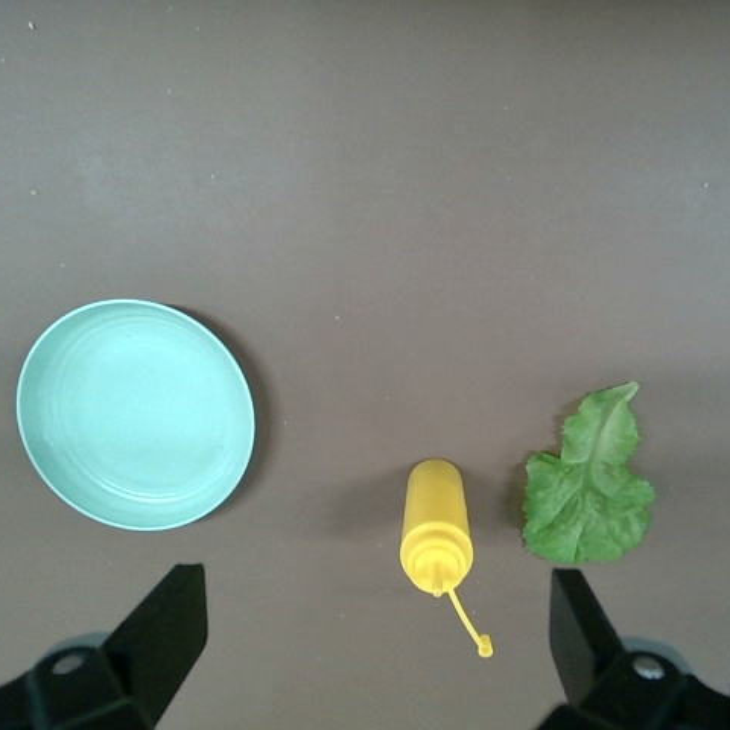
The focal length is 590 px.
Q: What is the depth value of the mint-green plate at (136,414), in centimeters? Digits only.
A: 50
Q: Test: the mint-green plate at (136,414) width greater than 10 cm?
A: yes
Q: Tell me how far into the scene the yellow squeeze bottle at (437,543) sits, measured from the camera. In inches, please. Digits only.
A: 15
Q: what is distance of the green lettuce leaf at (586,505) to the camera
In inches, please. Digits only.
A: 20
